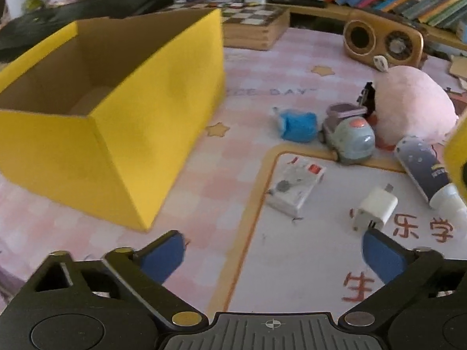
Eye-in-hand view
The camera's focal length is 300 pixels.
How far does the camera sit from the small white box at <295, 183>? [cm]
Around 25.1 centimeters
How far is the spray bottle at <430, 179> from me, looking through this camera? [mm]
Around 240 millimeters
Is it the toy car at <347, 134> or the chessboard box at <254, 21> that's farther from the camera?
The chessboard box
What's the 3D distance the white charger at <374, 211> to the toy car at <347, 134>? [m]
Around 0.084 meters
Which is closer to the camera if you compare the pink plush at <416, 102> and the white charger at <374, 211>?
The white charger
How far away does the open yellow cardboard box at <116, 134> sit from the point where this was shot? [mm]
Around 171 millimeters
